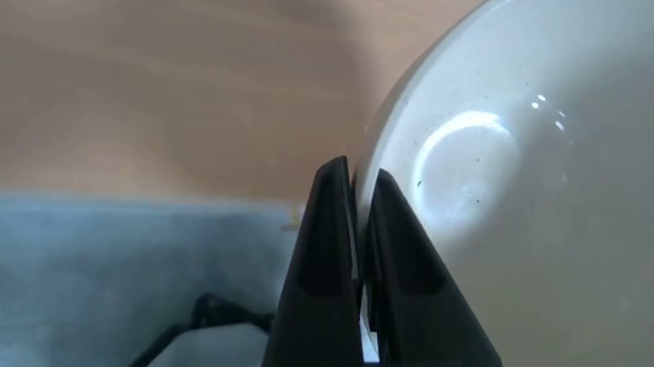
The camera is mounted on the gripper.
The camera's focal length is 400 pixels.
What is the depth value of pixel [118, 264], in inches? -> About 32.9 inches
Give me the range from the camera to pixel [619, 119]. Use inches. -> About 5.7 inches
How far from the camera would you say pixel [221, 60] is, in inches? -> About 7.4 inches
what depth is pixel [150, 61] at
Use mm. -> About 172 millimeters
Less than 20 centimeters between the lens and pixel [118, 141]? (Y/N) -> Y
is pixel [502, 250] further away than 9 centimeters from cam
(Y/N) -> Y
